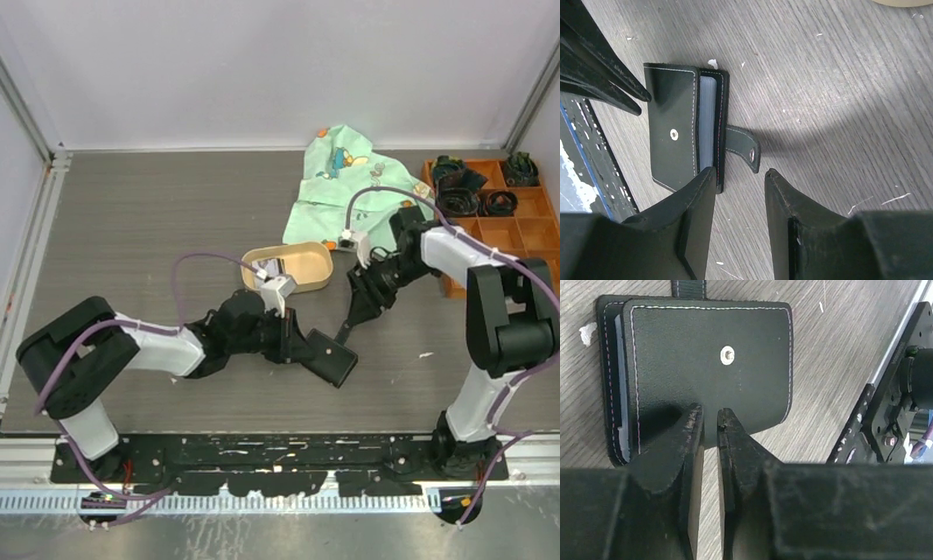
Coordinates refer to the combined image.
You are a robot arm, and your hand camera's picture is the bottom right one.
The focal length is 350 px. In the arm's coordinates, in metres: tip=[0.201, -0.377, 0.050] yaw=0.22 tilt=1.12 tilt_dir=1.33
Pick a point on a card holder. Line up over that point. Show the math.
Card holder: pixel (707, 363)
Where the gripper would land: (663, 409)
Error right in the image ≈ 0.005 m
Error up in the image ≈ 0.021 m
Image right, in the arm's axes = (cos(yaw), sin(yaw)) = (cos(0.22), sin(0.22)) = (0.976, 0.218)
Image up, in the arm's axes = (-sin(yaw), cos(yaw)) = (-0.218, 0.976)
Move = error right × image right + error up × image up = 0.005 × (0.976, 0.218) + 0.021 × (-0.218, 0.976) = (0.000, 0.022) m
New position = tip + move = (0.201, -0.377) + (0.000, 0.022) = (0.201, -0.355) m
Distance to move = √(0.000² + 0.022²) = 0.022 m
Lined up to begin with (within 0.02 m)? 0.022 ≥ 0.02, so no
